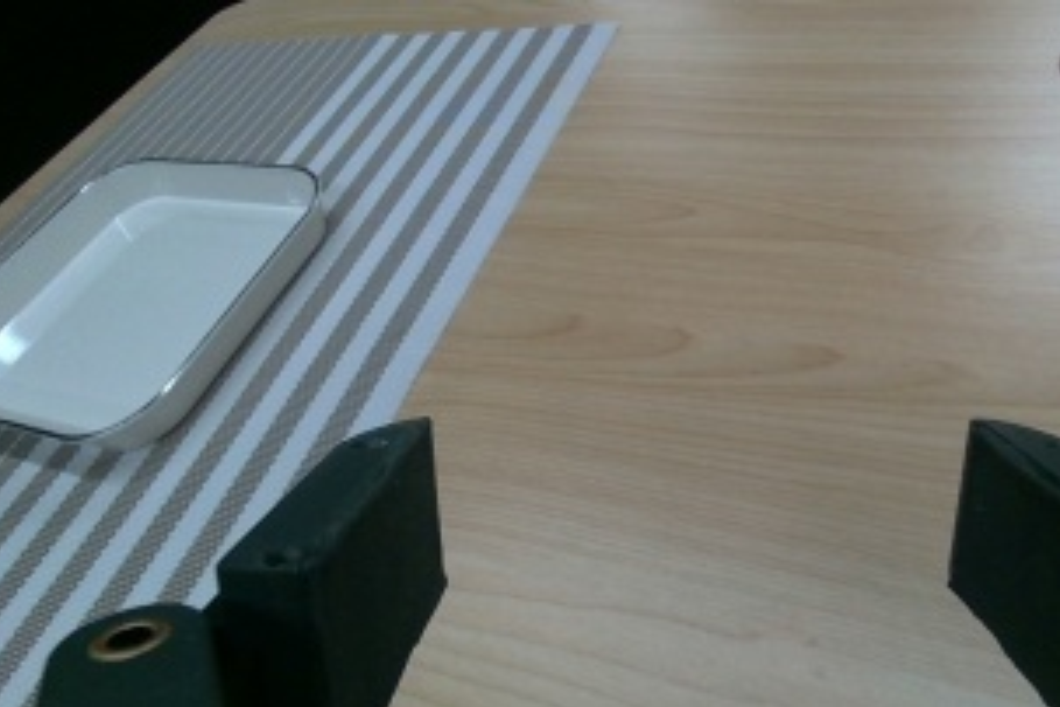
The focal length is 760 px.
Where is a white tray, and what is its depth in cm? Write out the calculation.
Pixel: (113, 299)
Opposite edges: (1, 421), (285, 166)
Apparent size = sqrt((285 - 1)**2 + (421 - 166)**2) = 382 px
Physical size ~ 15.9 cm
Depth = focal length * physical size / apparent size = 760 * 15.9 / 382 = 31.6 cm
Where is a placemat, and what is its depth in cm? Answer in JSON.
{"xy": [421, 159], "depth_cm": 35.6}
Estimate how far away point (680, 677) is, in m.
0.19
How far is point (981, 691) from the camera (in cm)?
17.6
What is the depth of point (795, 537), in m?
0.21
